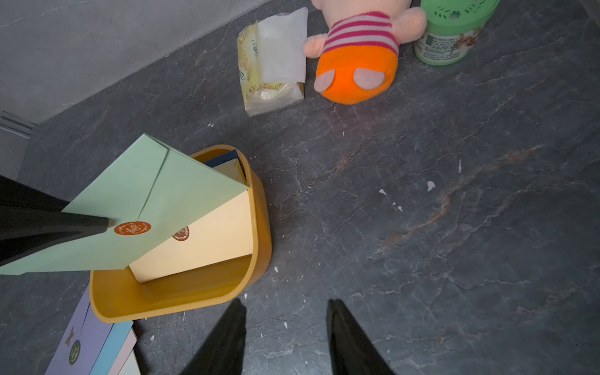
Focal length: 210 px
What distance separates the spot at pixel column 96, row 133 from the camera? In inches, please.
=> Approximately 18.7 in
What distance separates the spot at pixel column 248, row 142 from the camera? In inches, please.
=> Approximately 12.7 in
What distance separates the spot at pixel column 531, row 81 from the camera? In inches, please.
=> Approximately 8.5 in
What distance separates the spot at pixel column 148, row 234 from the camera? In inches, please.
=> Approximately 8.6 in
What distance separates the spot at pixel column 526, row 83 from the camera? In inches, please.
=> Approximately 8.6 in
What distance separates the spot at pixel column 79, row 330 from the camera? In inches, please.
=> Approximately 13.5 in
